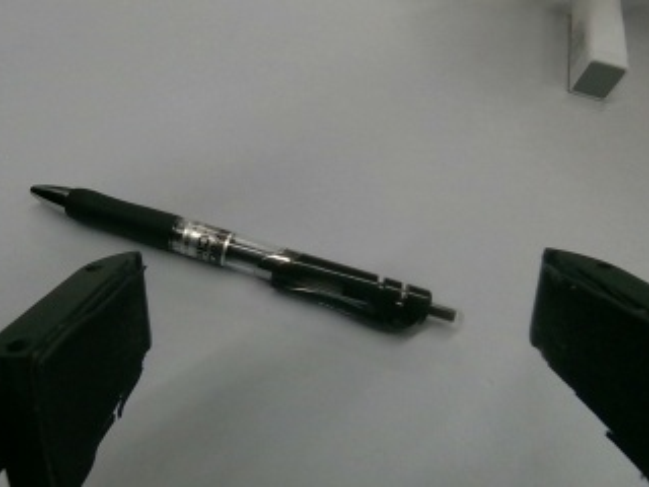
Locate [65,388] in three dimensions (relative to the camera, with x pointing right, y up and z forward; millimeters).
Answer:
(-37, -21, 59)

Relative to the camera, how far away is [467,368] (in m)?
0.14

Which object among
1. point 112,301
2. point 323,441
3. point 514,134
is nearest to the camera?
point 112,301

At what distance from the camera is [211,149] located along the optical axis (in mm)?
177

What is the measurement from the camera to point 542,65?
248mm

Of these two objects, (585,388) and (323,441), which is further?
(323,441)

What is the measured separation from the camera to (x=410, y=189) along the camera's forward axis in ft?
0.59

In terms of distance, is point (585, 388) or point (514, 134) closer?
point (585, 388)

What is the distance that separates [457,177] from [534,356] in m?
0.08

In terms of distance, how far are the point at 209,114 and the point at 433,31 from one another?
0.478 feet

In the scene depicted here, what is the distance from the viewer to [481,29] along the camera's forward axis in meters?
0.26

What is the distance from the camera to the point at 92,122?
0.18 metres

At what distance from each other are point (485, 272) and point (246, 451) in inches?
3.96

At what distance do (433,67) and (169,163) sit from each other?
147mm

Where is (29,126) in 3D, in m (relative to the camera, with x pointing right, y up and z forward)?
(-0.121, 0.048, 0.170)

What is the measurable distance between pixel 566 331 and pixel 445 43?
8.24 inches

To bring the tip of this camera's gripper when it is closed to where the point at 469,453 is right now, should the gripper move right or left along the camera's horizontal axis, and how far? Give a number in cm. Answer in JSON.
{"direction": "right", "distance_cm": 3.7}

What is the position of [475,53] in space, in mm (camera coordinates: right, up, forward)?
(82, 104, 246)

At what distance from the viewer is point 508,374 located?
139 millimetres

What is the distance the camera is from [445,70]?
0.23 m

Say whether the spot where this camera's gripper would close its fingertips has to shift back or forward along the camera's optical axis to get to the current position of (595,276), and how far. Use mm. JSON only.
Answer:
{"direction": "back", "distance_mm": 34}

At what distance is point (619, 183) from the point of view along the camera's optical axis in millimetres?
199

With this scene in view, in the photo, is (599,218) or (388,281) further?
(599,218)

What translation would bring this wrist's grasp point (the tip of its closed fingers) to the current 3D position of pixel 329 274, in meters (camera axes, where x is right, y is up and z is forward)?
(-0.001, -0.004, 0.027)

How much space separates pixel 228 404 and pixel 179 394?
14 mm

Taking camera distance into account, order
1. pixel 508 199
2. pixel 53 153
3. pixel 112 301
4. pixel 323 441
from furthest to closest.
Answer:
pixel 508 199 > pixel 53 153 > pixel 323 441 > pixel 112 301

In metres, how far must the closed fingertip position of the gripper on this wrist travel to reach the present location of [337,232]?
0.05
